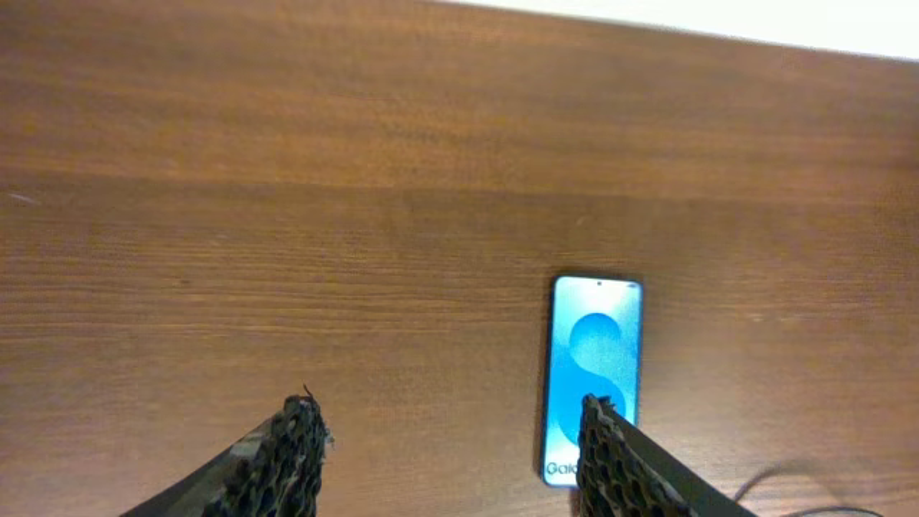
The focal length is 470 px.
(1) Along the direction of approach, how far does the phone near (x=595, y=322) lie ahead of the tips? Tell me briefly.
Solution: Around 23.1 cm to go.
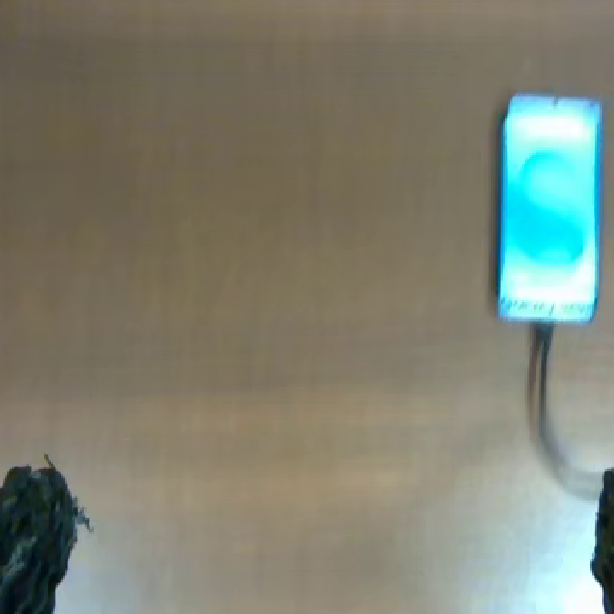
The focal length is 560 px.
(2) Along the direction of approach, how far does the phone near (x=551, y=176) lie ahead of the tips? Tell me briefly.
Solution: Around 34.7 cm to go.
